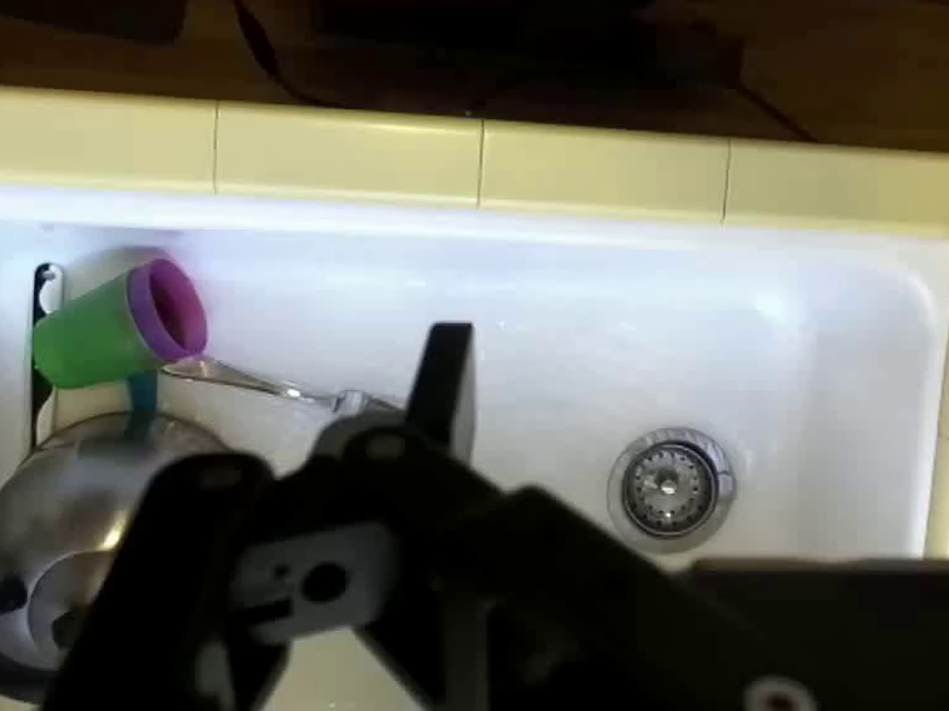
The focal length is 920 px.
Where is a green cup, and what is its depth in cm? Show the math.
Location: (89, 332)
Opposite edges: (96, 286), (135, 376)
Span in pixels = sqrt((135 - 96)**2 + (376 - 286)**2) = 98 px
Actual span ~ 7.0 cm
Distance from the camera = focal length * actual span / span in pixels = 920 * 7.0 / 98 = 65.7 cm
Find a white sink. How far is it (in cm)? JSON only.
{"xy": [826, 359], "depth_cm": 76.6}
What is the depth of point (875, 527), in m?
0.70
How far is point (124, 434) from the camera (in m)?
0.68
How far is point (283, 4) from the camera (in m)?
1.50
